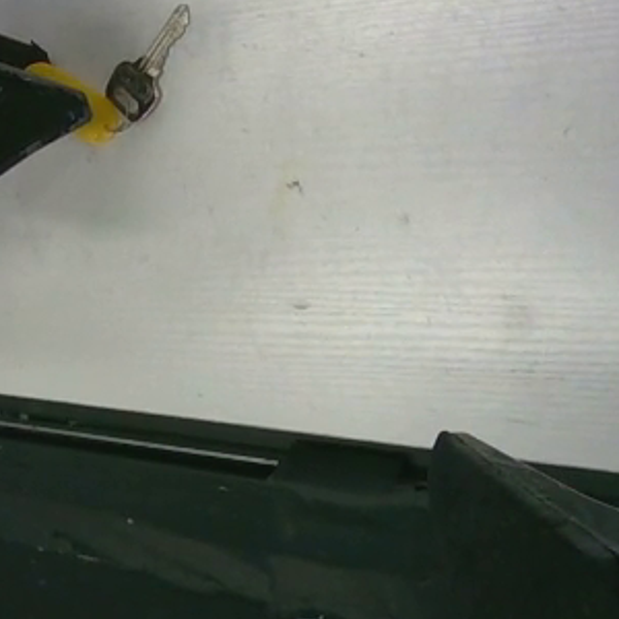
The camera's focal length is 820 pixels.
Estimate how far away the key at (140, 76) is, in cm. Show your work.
True size ≈ 4.8 cm
Endpoints: (122, 114), (174, 11)
Size in pixels = √((174 − 122)² + (114 − 11)²) = 115 px
Distance = focal length × true size / size in pixels = 820 × 4.8 / 115 = 34.2 cm
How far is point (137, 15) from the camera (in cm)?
34.2
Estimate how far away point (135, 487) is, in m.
0.41
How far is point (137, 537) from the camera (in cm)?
41.9
